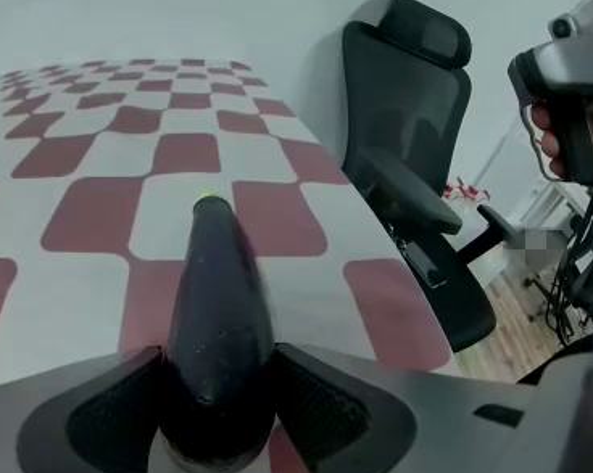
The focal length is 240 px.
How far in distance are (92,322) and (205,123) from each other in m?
0.262

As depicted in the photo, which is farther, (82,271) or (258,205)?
(258,205)

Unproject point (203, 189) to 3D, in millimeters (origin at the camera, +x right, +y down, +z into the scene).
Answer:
(-74, -39, 184)

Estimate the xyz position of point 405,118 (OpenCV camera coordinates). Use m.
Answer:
(0.353, -0.355, 0.723)

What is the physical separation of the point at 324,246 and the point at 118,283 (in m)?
0.140

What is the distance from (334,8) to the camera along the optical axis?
57.4 cm

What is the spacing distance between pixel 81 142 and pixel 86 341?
8.63 inches

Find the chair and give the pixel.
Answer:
(413,168)

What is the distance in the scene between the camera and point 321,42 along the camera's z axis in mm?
640

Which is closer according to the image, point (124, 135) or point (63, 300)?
point (63, 300)

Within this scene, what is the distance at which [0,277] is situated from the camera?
2.93 inches

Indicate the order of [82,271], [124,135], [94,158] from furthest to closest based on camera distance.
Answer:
[124,135] → [94,158] → [82,271]

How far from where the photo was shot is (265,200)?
0.198 m

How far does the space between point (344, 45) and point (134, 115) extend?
0.619 meters

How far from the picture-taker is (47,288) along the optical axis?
8.7cm

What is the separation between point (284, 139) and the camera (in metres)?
0.292

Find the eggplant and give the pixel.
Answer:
(216, 325)

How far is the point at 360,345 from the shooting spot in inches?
5.49

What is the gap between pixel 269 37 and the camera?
0.582 m
